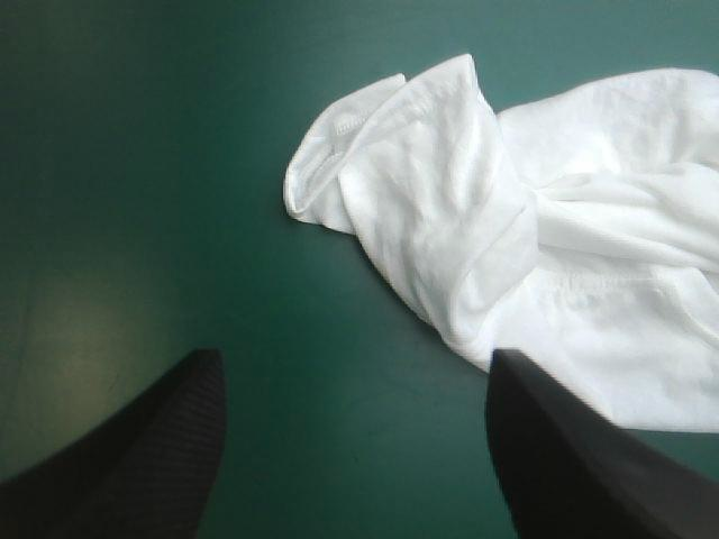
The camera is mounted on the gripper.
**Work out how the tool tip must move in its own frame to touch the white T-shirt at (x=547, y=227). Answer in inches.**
4.2 inches to the right, 1.2 inches down, 7.6 inches forward.

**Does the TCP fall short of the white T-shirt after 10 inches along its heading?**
No.

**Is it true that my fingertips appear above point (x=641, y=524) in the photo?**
Yes.

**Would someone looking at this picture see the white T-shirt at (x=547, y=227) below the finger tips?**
No.

